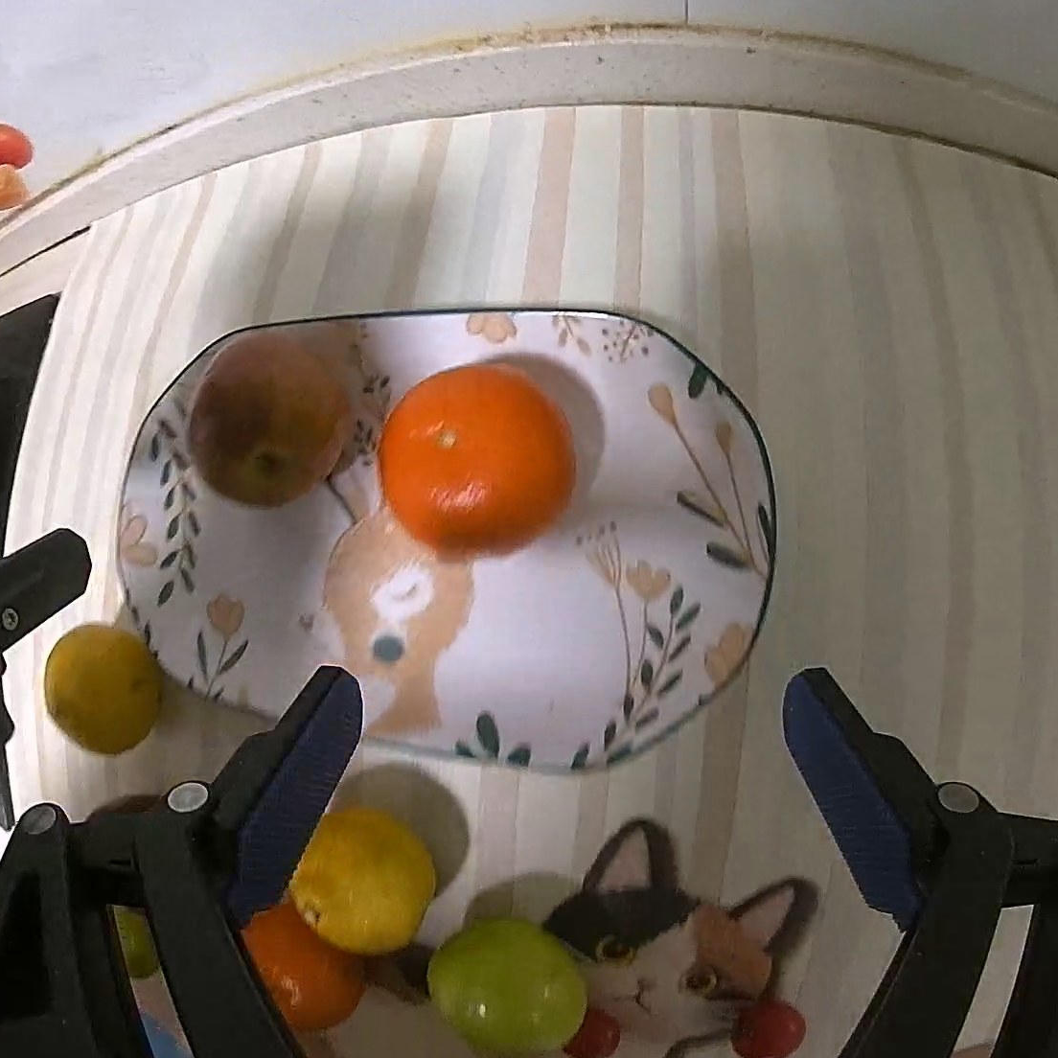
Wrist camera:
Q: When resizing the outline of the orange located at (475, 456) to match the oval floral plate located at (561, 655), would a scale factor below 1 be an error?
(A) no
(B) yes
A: B
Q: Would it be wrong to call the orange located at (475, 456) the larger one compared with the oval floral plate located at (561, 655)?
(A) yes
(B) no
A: A
